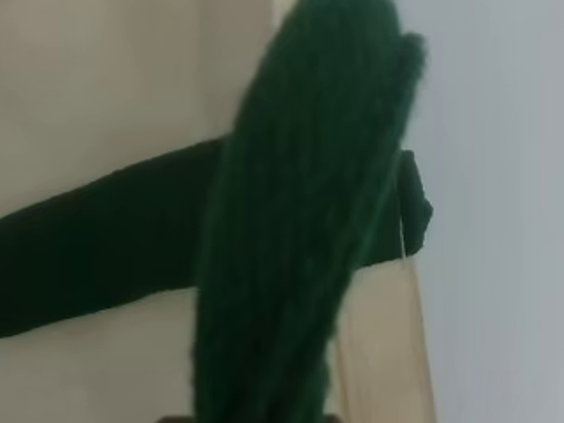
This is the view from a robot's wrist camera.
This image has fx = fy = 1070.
Taking 28 cm as the threshold, is the spot at (550, 50) beyond it from the camera? Return JSON.
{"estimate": true}
What's the range from the camera to the spot at (71, 235) in cm? Return JSON.
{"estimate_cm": 39.7}
How far is the spot at (439, 96) from where the picture was taken in cm? Return JSON.
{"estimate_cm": 45.7}
For the log: distance between the spot at (157, 126) and the spot at (222, 11) in cm? Return JSON.
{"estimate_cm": 5.0}
dist the spot at (534, 16) to the spot at (129, 134) in cm? Return JSON.
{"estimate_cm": 18.4}
Could you work out the distance between the spot at (439, 96) and the spot at (71, 235) in cm? Return JSON.
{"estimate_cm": 16.7}
If I'm looking through this camera, how far away is the spot at (534, 16) in cm? Return JSON.
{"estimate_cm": 46.9}
